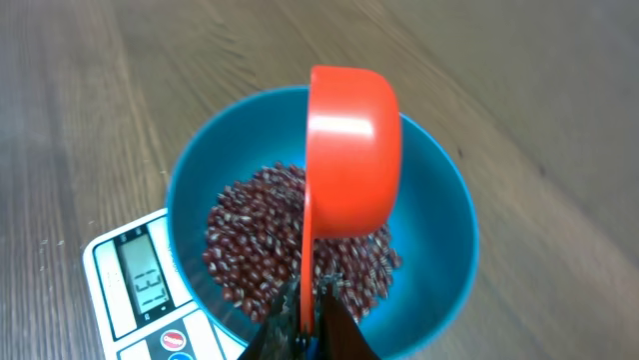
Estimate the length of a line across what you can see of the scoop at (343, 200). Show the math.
Physical span ≈ 2.8 cm
Edge pixels: (305, 199), (393, 203)
Apparent span = √((393 - 305)² + (203 - 199)²) = 88 px
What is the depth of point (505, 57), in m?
0.37
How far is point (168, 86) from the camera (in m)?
0.34
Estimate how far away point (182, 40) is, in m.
0.38
